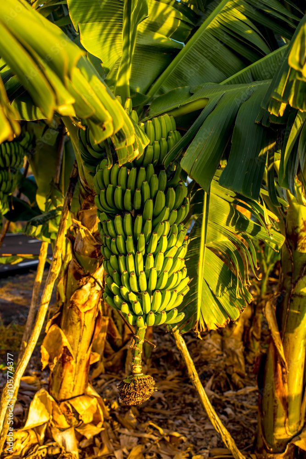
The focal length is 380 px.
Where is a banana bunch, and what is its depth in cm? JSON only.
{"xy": [141, 234], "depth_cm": 149.5}
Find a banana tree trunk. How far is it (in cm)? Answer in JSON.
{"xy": [76, 310], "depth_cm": 209.1}
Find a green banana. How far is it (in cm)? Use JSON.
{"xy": [159, 203], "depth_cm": 153.5}
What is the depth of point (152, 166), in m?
1.56
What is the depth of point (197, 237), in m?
2.00
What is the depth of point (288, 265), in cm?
229.2
